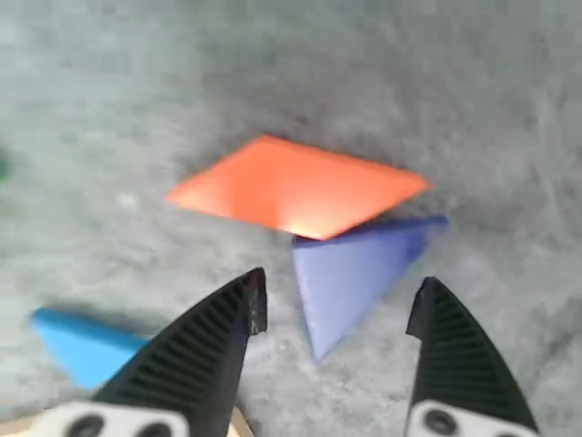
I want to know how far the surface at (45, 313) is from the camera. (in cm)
about 14.9 centimetres

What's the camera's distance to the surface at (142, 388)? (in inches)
about 3.2 inches

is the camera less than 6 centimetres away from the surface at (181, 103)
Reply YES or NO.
NO

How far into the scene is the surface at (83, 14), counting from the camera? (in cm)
about 10.7 centimetres

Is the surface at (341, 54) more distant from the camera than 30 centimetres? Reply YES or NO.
NO

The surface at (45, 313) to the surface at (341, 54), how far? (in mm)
about 135 millimetres

